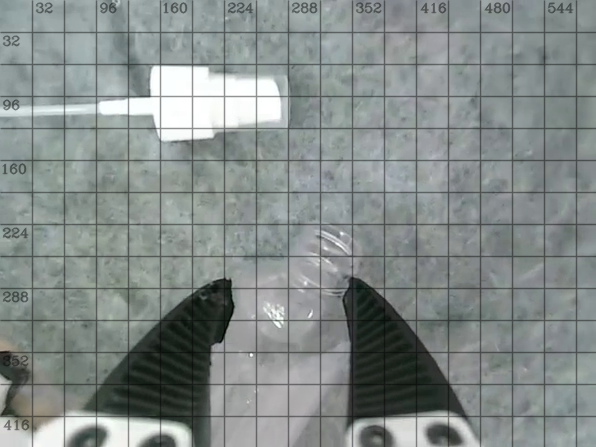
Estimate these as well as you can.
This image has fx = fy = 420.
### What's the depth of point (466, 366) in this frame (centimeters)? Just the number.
19.6

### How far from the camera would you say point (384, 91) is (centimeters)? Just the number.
15.6

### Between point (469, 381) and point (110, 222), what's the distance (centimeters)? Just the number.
17.4

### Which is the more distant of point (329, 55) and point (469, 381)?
point (469, 381)

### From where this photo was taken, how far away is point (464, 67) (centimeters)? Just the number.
15.5

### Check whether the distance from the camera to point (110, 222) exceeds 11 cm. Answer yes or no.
yes

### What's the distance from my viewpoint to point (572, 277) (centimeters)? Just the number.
18.6

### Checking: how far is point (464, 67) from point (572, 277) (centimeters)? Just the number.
10.5

